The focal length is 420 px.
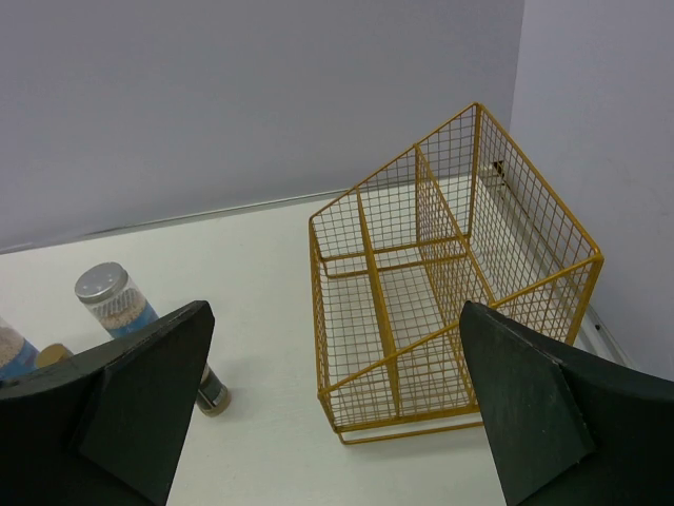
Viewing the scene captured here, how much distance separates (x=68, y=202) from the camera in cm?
81.1

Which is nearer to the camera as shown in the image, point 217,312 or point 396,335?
point 396,335

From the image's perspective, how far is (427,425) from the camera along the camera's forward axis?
439 millimetres

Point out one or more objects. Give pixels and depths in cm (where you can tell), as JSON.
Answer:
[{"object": "clear jar", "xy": [111, 300]}, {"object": "dark jar", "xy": [213, 393], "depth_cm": 47.4}, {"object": "wire basket", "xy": [421, 306]}]

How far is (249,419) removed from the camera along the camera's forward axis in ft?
1.58

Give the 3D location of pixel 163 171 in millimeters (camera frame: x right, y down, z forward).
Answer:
(-316, -149, 770)

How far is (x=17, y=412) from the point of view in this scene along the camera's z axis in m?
0.06

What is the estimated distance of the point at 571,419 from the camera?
0.250 ft

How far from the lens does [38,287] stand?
0.73 metres

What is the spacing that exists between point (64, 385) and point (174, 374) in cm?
4.5

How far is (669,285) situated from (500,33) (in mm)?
429

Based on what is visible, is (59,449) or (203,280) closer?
(59,449)

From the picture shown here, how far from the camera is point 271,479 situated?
428 millimetres

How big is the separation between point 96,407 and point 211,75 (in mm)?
667

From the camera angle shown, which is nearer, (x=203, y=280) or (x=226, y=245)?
(x=203, y=280)

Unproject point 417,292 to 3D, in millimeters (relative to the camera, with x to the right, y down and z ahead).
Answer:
(116, 57, 573)

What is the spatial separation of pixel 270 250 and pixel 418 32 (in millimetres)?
410

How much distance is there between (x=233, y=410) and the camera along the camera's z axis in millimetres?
493
